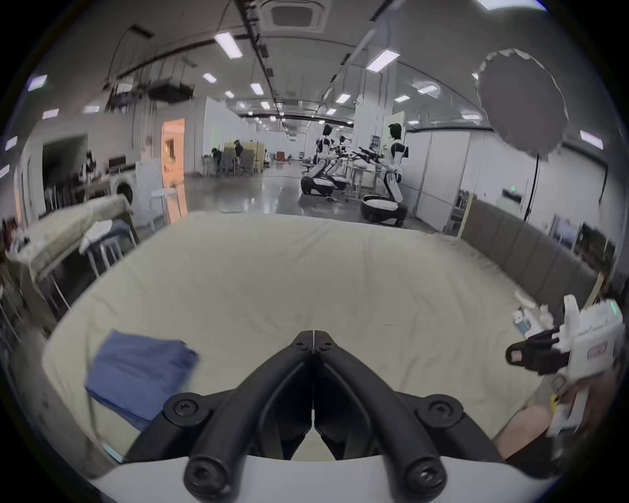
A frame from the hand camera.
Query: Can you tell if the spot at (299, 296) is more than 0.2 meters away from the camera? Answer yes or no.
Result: yes
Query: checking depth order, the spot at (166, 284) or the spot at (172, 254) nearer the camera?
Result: spot at (166, 284)
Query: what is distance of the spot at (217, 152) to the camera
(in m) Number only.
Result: 5.334
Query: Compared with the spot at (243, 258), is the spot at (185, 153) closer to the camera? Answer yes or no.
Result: no
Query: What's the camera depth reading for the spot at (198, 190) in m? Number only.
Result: 3.922
